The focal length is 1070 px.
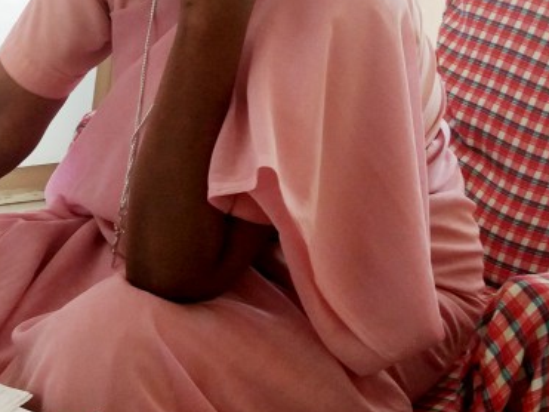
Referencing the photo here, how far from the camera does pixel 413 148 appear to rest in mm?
909

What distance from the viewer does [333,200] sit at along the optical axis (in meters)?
0.89

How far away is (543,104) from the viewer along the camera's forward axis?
1373 mm

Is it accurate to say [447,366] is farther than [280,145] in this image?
Yes

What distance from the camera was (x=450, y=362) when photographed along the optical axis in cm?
114

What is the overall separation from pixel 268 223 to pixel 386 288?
11 cm

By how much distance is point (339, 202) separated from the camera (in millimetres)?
893

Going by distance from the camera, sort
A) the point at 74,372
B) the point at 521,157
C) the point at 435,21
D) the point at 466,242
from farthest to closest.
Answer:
the point at 435,21 > the point at 521,157 > the point at 466,242 > the point at 74,372

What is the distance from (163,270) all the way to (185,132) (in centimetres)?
12

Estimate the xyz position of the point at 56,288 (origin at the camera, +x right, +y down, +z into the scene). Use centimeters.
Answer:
(-22, 8, 108)

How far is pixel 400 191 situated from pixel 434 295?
10 centimetres

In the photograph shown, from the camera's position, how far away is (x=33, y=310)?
1.06 metres

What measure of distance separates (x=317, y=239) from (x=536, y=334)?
0.62ft

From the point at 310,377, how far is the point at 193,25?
1.02ft

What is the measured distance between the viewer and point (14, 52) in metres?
1.14

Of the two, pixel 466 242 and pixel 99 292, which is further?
pixel 466 242

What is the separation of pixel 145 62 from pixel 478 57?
0.57 metres

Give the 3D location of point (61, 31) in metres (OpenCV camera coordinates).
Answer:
(-0.23, -0.19, 1.12)

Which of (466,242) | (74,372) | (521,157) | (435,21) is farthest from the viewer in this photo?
(435,21)

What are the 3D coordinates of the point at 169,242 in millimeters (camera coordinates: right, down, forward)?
(-87, 30, 896)

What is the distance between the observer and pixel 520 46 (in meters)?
1.42

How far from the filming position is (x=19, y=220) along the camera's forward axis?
44.0 inches

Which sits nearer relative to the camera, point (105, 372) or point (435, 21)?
point (105, 372)
